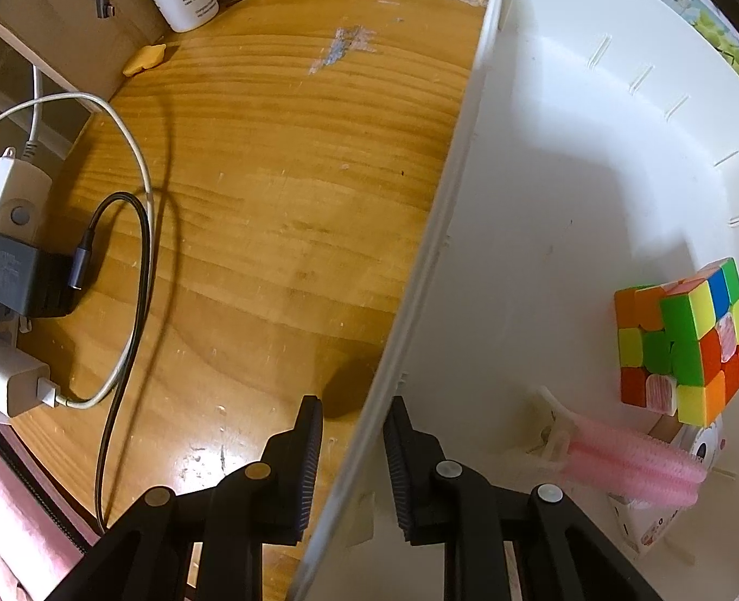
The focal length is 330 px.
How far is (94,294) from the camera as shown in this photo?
315 mm

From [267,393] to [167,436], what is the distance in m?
0.133

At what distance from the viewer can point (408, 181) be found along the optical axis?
0.320 meters

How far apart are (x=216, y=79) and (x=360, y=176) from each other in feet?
0.900

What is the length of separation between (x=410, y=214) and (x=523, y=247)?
0.120m

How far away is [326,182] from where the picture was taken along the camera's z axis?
1.057 ft

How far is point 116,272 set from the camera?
1.040 feet

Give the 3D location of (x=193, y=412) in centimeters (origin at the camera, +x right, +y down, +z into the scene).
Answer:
(-18.0, 11.3, 29.3)

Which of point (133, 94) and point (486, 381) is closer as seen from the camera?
point (486, 381)

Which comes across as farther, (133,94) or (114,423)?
(133,94)

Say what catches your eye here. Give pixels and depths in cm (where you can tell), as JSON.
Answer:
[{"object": "pink hair roller", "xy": [630, 466]}, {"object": "white storage bin", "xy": [555, 187], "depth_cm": 32.5}, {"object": "colourful puzzle cube", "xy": [684, 339]}]

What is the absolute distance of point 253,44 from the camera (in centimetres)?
36.3

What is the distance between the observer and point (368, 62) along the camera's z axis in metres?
0.347

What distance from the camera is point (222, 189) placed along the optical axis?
325 mm

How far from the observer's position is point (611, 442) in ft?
0.701

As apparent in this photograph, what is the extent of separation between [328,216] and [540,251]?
0.219 m

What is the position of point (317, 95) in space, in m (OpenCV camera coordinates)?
(-0.058, -0.246, 0.341)
